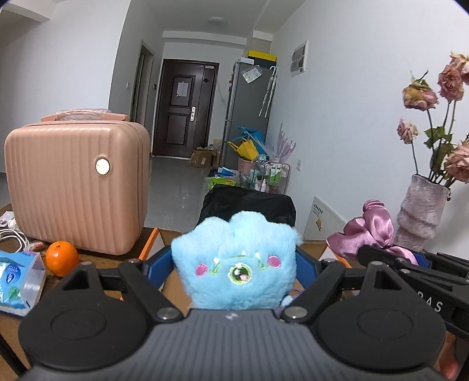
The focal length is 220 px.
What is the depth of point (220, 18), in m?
2.722
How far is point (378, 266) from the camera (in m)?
0.084
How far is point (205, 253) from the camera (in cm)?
12.1
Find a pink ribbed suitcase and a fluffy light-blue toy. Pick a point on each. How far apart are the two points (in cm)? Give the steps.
Pink ribbed suitcase: pixel (77, 178), depth ≈ 28.6 cm
Fluffy light-blue toy: pixel (240, 263), depth ≈ 11.7 cm
Offset in the image plane ≈ 26.2 cm
Depth offset = 28.6 - 11.7 = 16.9 cm
Straight-line distance = √(offset in the image plane² + depth offset²) = √(26.2² + 16.9²) = 31.2 cm
